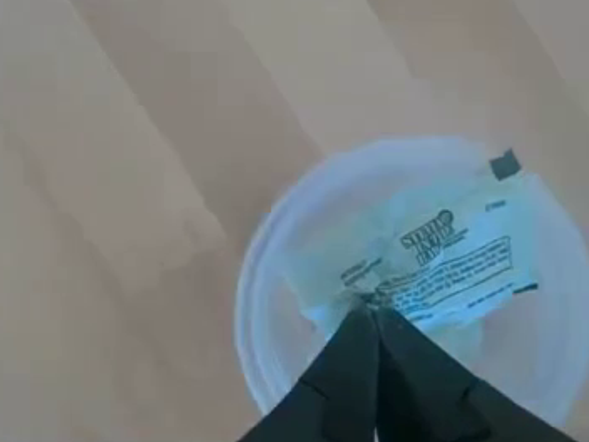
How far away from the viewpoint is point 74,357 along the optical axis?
0.683ft

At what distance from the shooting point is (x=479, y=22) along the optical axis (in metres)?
0.197

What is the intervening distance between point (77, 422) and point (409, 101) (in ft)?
0.572

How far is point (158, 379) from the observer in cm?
20.7

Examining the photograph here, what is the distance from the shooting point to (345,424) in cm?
6.0

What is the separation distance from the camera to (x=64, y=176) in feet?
0.679

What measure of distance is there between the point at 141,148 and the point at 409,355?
6.03 inches

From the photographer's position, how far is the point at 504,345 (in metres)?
0.164

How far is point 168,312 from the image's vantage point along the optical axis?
20.6 centimetres

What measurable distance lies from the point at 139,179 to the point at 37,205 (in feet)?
0.130

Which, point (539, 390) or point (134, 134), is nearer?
point (539, 390)

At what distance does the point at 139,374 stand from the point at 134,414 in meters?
0.016

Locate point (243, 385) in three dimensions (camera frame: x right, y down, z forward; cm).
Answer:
(-1.9, 6.3, 20.6)

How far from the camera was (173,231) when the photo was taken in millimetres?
205

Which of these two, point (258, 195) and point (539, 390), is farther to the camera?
point (258, 195)

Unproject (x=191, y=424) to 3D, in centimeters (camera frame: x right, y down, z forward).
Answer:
(-3.9, 7.8, 20.7)

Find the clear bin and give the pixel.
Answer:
[276,303]

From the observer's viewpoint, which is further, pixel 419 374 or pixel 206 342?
pixel 206 342
